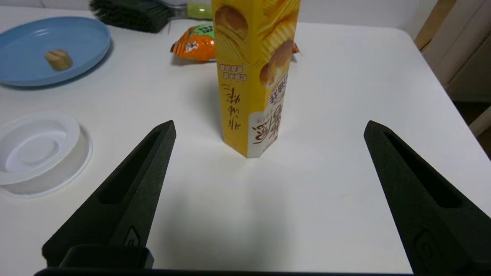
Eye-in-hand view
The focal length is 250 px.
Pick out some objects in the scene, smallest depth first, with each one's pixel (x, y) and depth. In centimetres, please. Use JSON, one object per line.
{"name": "yellow snack box", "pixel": [254, 38], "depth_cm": 18.6}
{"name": "white plastic container", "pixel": [41, 153], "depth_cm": 29.0}
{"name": "small wooden cylinder", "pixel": [59, 60], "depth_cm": 40.0}
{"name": "orange snack packet", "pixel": [197, 43], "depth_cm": 40.7}
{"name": "blue plate", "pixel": [23, 48], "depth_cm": 44.4}

